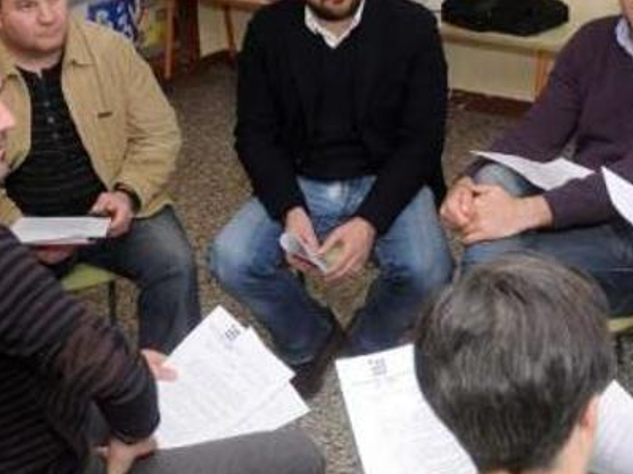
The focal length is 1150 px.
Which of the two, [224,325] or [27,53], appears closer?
[224,325]

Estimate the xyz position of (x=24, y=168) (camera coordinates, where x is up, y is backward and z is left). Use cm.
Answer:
(16, -271, 66)

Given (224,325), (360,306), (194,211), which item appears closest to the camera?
(224,325)

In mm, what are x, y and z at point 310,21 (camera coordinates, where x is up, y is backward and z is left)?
(534, -2858, 15)

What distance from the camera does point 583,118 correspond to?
2639 mm

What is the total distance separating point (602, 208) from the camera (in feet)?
7.98

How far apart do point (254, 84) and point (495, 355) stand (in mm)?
1951

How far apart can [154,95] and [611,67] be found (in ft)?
3.58

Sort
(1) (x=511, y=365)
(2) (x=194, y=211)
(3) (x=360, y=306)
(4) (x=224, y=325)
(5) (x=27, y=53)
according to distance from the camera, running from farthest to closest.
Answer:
(2) (x=194, y=211), (3) (x=360, y=306), (5) (x=27, y=53), (4) (x=224, y=325), (1) (x=511, y=365)

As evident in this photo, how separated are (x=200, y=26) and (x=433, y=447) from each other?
4087 millimetres

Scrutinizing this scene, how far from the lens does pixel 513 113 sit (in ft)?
15.9

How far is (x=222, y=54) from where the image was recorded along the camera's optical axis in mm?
5698

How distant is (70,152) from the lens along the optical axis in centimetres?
273

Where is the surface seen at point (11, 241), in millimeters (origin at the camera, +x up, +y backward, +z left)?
(-6, -1618, 410)

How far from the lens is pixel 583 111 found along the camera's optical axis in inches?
104

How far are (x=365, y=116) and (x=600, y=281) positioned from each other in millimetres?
767

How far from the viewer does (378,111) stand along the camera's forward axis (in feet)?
9.36

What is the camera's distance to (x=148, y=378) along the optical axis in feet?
5.79

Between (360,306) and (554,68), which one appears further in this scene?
(360,306)

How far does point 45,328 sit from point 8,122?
458mm

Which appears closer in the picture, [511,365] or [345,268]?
[511,365]

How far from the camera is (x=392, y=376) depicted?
1833 millimetres

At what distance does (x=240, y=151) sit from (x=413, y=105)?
1.48 feet
